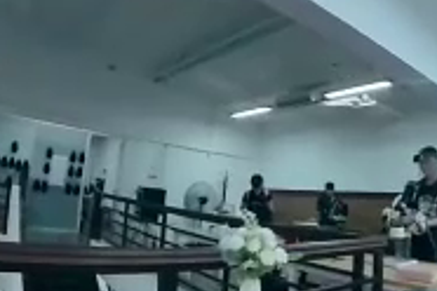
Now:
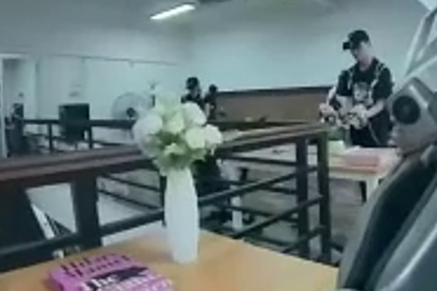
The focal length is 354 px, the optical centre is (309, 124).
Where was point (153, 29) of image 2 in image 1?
[232, 126]
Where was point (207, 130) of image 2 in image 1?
[277, 251]
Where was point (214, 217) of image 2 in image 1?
out of view
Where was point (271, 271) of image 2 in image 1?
out of view
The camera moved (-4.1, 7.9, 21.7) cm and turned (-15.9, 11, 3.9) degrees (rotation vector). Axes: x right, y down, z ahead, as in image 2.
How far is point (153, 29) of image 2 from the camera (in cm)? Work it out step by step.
Match in image 1: (232, 126)
Lens distortion: too large to triangulate
Depth by eye ≈ 584.2 cm
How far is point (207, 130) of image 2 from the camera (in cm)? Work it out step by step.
Match in image 1: (277, 251)
Lens distortion: too large to triangulate
Depth by eye ≈ 69.5 cm
